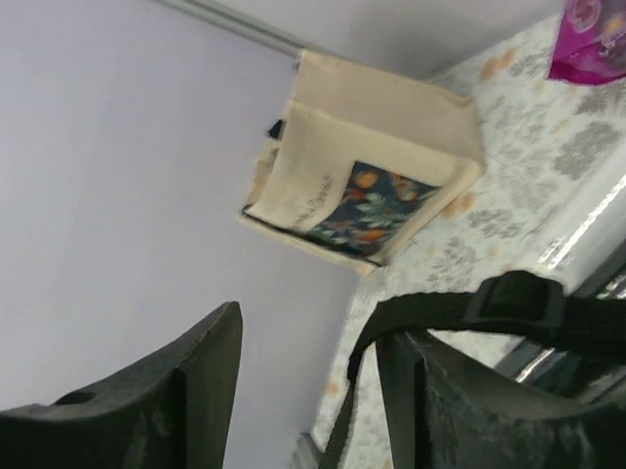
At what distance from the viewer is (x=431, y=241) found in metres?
0.674

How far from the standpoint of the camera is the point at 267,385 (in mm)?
904

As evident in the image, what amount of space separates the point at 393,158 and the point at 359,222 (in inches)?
4.80

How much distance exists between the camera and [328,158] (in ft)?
1.970

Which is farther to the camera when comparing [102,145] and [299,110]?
[102,145]

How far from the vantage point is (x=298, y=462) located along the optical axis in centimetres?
89.5

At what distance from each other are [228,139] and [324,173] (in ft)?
1.034

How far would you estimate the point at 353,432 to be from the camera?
2.362 ft

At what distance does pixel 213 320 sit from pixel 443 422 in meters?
0.066

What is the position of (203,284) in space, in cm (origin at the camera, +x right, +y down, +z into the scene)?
(-20.5, 9.3, 86.3)

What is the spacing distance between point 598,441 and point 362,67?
660mm

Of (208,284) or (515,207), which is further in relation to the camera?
(208,284)

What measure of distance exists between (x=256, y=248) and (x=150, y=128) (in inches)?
11.33

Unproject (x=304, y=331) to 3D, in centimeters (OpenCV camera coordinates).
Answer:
(-1.8, 19.3, 91.5)

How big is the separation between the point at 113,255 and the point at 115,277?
3.8cm

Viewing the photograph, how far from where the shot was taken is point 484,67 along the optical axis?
677mm

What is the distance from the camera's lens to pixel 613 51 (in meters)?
0.387

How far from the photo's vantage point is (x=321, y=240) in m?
0.753

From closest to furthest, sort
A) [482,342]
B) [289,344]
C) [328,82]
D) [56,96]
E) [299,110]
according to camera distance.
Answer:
[482,342], [299,110], [328,82], [56,96], [289,344]

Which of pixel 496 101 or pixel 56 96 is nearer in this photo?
pixel 496 101

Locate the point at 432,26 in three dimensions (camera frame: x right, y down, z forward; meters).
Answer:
(0.175, -0.304, 0.685)

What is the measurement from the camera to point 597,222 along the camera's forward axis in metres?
0.340

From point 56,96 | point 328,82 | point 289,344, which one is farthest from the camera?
point 289,344
